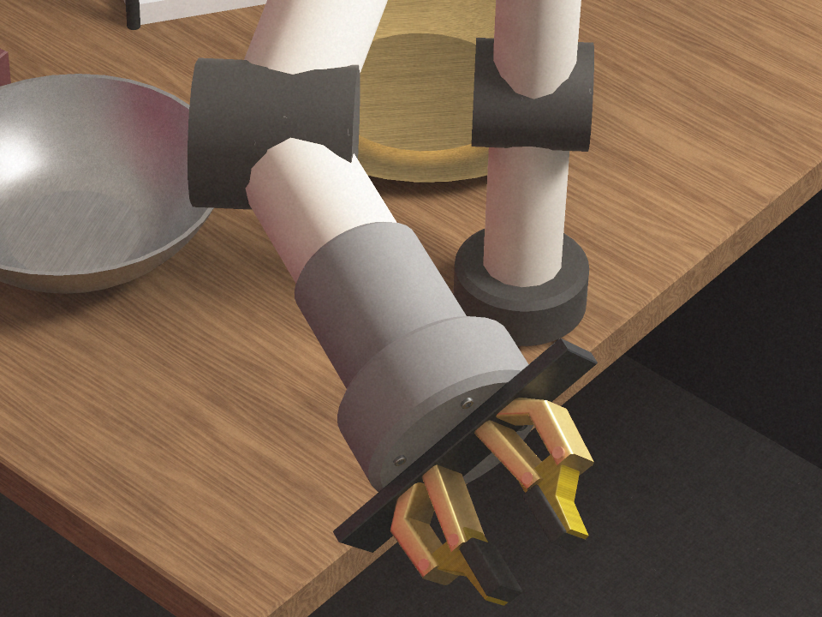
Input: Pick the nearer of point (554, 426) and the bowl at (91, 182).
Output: point (554, 426)
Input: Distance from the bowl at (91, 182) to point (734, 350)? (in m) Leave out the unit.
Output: 0.96
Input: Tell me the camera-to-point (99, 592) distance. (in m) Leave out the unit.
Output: 2.42
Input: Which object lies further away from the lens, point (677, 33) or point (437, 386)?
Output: point (677, 33)
